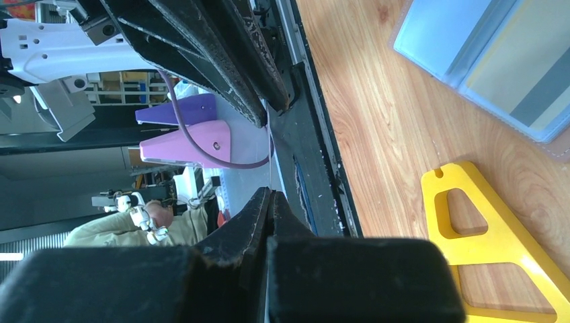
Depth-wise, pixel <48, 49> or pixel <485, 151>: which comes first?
Pretty sure it's pixel <485, 151>.
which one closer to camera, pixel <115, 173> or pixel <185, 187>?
Pixel <185, 187> is closest.
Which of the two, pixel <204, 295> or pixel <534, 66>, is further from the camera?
Pixel <534, 66> is more distant.
